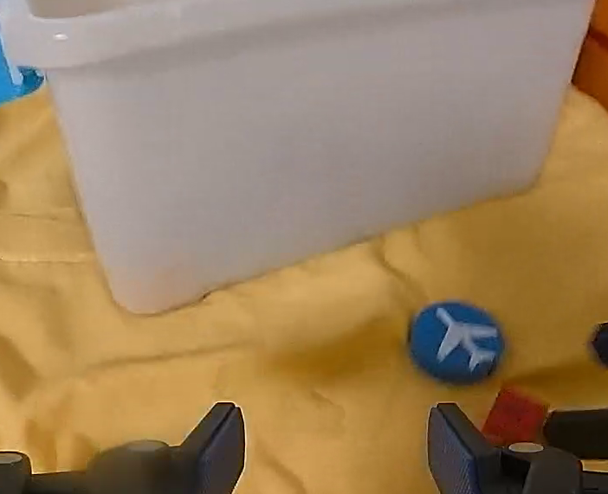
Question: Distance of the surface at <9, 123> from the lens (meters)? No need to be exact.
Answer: 0.36 m

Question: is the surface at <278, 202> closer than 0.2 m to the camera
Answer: No

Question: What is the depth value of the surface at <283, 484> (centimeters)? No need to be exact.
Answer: 21 cm

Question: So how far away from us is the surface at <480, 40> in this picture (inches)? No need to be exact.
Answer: 10 in

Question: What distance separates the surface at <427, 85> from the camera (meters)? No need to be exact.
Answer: 0.25 m

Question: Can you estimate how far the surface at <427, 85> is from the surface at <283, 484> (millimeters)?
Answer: 161 mm

